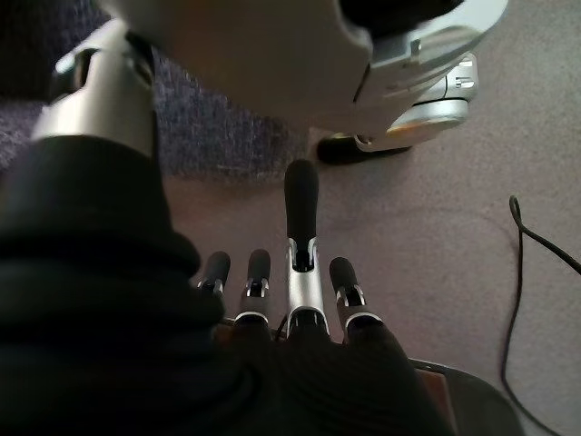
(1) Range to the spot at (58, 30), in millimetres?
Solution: It's 252 millimetres away.
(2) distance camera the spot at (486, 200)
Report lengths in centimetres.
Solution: 47.7 centimetres.
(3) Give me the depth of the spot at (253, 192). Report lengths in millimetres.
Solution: Roughly 629 millimetres.
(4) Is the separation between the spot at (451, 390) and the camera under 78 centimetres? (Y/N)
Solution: Y
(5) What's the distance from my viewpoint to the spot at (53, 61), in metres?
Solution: Looks like 0.264 metres.
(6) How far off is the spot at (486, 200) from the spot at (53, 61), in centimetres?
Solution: I get 64.8 centimetres.
